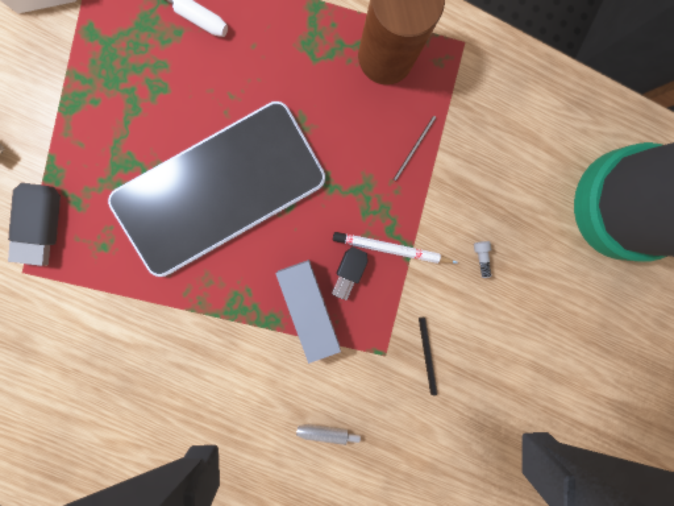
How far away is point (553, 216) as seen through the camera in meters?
0.299

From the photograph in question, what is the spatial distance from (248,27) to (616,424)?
0.430 metres

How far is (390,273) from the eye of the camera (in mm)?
294

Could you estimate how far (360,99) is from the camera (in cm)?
28.7

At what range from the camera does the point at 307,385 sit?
295mm

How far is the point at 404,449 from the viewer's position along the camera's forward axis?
0.302 metres

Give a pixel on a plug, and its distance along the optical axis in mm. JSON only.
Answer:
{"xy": [349, 272], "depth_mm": 279}

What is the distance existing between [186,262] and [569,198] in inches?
11.87

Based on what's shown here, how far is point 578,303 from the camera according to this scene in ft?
0.997

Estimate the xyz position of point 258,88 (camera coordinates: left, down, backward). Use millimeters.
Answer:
(59, -123, -283)

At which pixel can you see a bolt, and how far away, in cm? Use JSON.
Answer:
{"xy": [483, 257], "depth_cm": 28.8}

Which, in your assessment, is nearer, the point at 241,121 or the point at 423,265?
the point at 241,121

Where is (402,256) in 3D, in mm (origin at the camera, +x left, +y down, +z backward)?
(-51, 3, -294)

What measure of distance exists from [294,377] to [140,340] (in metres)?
0.121

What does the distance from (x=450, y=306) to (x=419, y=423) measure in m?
0.097

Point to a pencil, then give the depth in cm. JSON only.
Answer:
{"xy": [390, 248], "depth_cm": 28.6}

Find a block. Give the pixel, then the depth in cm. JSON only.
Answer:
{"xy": [308, 311], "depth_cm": 27.0}

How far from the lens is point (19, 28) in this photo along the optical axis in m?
0.272

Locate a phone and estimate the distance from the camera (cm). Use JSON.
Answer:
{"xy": [217, 189], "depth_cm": 27.6}

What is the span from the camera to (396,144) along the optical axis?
0.290 m
